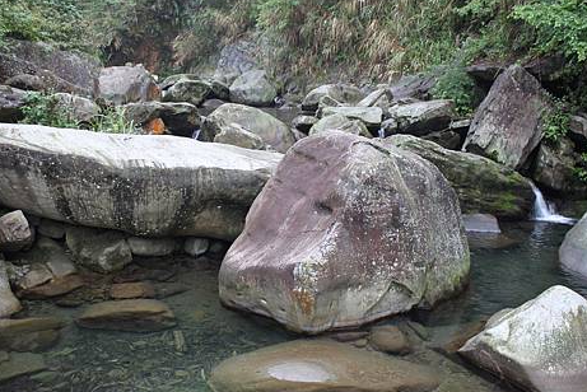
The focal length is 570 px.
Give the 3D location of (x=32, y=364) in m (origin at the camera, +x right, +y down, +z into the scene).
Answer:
(-1.85, 1.19, 4.12)

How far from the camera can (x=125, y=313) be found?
4812 mm

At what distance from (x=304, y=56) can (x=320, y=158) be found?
1142cm

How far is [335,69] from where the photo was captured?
49.3ft

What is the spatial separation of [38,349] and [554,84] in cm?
743

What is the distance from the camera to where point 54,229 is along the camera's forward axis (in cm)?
580

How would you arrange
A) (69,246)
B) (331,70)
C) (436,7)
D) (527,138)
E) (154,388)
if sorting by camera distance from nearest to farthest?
(154,388)
(69,246)
(527,138)
(436,7)
(331,70)

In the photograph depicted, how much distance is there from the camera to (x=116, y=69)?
11.6 metres

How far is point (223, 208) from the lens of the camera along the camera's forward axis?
5.93 metres

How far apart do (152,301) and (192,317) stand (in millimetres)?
464

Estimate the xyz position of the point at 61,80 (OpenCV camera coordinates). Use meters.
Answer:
(-3.52, -1.75, 8.86)

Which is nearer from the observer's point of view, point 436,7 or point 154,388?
point 154,388

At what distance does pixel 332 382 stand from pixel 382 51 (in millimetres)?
10990

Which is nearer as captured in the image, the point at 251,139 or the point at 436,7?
the point at 251,139

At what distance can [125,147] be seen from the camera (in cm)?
570

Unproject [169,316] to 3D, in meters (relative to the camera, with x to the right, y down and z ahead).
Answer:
(-1.03, 1.01, 4.85)

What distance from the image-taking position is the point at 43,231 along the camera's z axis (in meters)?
5.80

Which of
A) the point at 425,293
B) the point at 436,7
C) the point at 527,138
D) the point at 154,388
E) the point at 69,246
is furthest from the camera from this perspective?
the point at 436,7

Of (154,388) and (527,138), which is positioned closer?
(154,388)

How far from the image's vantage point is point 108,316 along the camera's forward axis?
4773 millimetres

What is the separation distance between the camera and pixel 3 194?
5.55 meters

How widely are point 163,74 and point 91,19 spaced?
139 inches

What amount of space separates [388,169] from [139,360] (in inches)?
97.7
